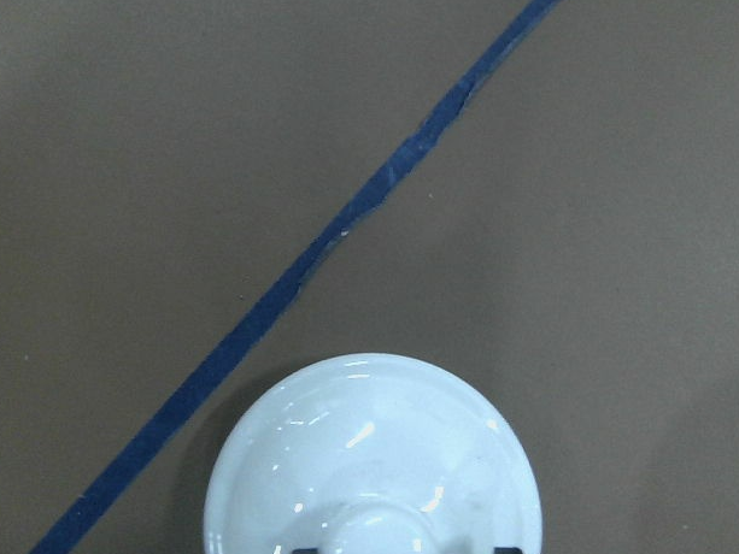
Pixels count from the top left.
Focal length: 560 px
Operator: Give a pixel on the lid, and its distance along the optical axis in meters.
Robot: 374,447, 0.171 m
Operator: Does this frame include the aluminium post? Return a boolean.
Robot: False
